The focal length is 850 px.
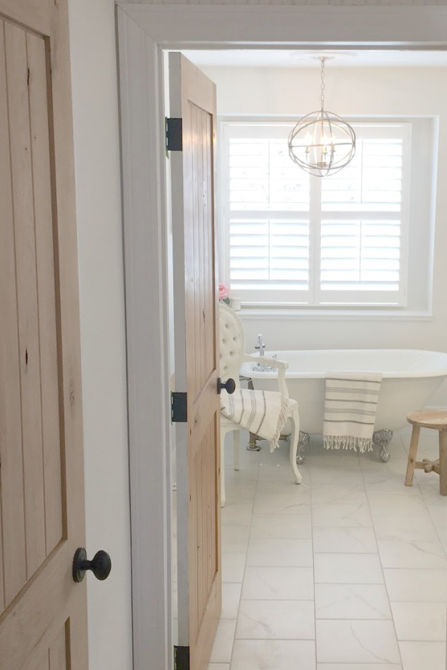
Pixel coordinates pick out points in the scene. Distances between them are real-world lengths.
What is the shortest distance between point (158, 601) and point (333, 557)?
1923 millimetres

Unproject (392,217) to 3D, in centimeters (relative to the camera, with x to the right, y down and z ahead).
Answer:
(134, -93, 674)

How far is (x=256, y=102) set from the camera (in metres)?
6.53

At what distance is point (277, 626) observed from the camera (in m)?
3.58

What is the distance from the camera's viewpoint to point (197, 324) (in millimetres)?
2930

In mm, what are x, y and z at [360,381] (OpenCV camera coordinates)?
(910, 306, 5619)

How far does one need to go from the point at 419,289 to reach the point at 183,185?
4.50 meters

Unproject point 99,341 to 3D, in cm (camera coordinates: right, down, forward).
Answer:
(-31, 2, 215)

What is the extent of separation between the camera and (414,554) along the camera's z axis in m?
4.33

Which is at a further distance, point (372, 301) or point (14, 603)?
point (372, 301)

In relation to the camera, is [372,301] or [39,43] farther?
[372,301]

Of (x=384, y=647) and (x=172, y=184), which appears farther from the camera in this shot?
(x=384, y=647)

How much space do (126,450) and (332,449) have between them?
380 centimetres

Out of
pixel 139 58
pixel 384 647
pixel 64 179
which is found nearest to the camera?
pixel 64 179

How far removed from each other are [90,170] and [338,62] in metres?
4.48

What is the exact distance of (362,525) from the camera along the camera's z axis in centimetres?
474

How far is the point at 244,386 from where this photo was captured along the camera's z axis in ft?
21.1

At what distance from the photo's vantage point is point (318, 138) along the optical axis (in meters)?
6.33

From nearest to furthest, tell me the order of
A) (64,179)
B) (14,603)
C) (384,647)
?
(14,603), (64,179), (384,647)

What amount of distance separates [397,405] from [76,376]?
14.5ft

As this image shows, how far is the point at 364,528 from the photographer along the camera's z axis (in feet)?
15.4

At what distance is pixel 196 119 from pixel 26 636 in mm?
1950

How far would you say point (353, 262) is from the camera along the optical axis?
6.81 meters
